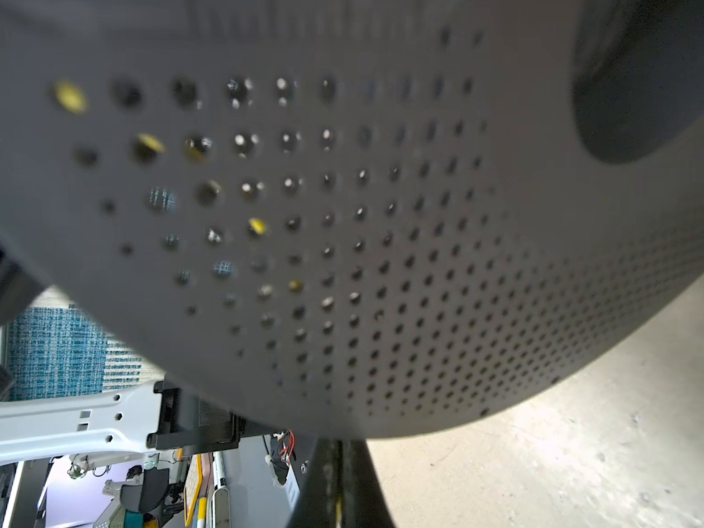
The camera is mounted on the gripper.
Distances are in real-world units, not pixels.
The vector from the spot at 55,317 to the spot at 559,453 has a length of 71.6 cm.
The scene depth at the spot at 55,317 is 51.3 cm.
Between the spot at 702,355 and the spot at 559,453, the one that lies farther from the camera is the spot at 559,453.
From where the picture was taken, the spot at 66,313 is about 51.9 cm away.
